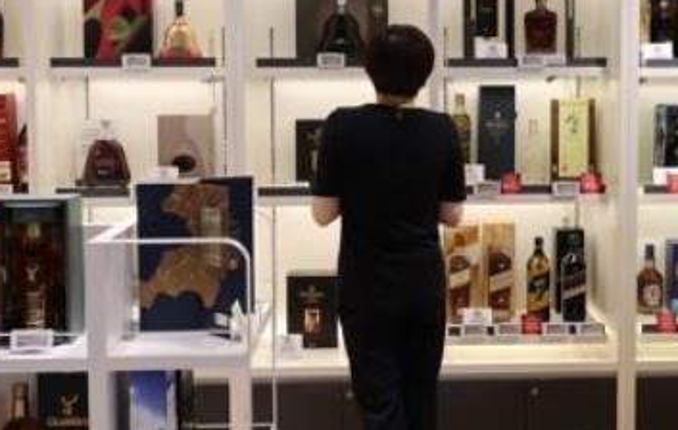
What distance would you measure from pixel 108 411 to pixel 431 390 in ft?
3.48

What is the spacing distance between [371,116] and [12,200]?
1.02 meters

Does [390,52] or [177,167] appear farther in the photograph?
[177,167]

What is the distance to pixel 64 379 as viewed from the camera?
2.54 meters

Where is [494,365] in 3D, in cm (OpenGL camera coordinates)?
(58, -56, -451)

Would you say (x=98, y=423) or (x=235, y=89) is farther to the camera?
(x=235, y=89)

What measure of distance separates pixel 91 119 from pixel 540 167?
1782mm

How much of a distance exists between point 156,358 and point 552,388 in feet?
7.85

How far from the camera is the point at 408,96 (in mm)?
3206

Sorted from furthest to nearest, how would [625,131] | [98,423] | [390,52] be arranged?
[625,131] > [390,52] > [98,423]

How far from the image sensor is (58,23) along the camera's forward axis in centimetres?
473

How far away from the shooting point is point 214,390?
15.0 feet

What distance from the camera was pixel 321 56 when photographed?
4.51 metres

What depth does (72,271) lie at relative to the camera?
8.40 ft

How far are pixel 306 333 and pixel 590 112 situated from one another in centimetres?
140

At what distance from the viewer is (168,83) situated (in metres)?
4.86

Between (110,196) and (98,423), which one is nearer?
(98,423)

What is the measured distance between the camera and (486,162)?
467 centimetres

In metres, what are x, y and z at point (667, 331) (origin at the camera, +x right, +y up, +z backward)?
(1.23, -0.44, -4.55)

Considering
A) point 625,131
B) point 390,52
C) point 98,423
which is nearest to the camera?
point 98,423

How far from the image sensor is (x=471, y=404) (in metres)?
4.50

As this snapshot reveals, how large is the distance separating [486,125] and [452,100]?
24cm

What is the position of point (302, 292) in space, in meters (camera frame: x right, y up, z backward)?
(-0.14, -0.30, -4.66)
